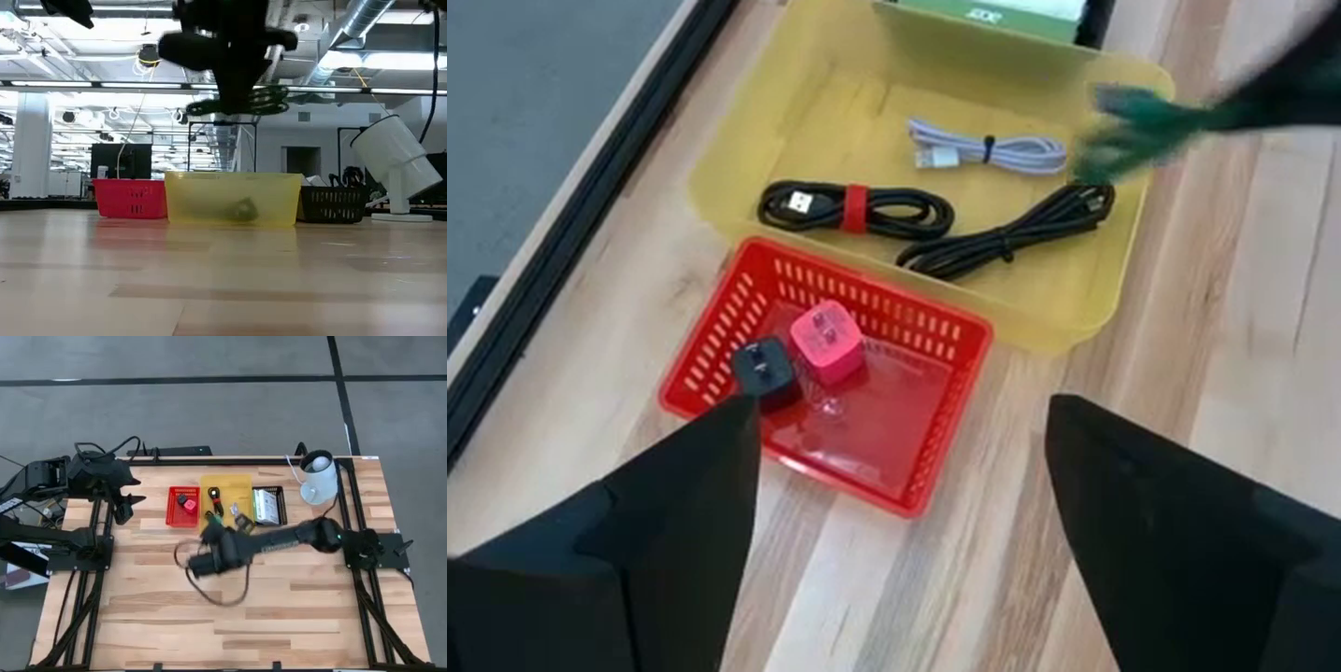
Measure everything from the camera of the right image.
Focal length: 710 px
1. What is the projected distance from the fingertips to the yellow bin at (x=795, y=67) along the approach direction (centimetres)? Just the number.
43.4
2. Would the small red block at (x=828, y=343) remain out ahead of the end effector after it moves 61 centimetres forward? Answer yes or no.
No
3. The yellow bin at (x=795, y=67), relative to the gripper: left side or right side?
left
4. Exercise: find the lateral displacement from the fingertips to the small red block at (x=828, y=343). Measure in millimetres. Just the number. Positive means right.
-20
